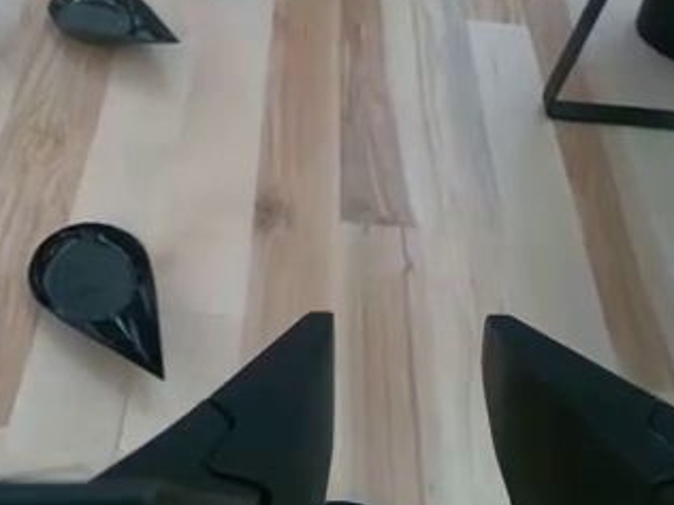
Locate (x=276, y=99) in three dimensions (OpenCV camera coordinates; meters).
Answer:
(-0.035, -0.089, 0.398)

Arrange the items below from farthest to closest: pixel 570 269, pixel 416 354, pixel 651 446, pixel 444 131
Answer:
pixel 444 131, pixel 570 269, pixel 416 354, pixel 651 446

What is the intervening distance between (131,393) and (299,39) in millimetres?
247

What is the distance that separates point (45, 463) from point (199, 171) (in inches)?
6.23

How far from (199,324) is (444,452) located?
11.8cm

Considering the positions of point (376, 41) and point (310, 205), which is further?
point (376, 41)

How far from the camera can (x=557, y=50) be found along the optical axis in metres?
0.462

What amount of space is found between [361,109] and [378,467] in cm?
20.7

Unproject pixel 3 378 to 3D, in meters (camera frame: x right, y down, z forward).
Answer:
(-0.135, 0.051, 0.283)

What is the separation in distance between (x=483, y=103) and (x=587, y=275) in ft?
0.421

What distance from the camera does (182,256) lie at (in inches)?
12.89

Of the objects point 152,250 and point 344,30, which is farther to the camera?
point 344,30

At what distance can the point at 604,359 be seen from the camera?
12.84 inches

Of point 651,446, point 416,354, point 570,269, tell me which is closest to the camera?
point 651,446

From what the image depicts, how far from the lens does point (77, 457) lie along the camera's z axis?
0.882 feet

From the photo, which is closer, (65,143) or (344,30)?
(65,143)

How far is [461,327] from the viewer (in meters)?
0.326

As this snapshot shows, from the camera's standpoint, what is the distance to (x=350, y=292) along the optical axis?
328 millimetres

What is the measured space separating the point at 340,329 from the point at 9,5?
28.8 centimetres

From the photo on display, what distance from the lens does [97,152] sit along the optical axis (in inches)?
14.03

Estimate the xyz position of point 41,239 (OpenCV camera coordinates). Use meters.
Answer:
(-0.137, -0.006, 0.323)

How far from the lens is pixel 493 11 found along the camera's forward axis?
0.477 meters

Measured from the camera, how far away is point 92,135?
363mm
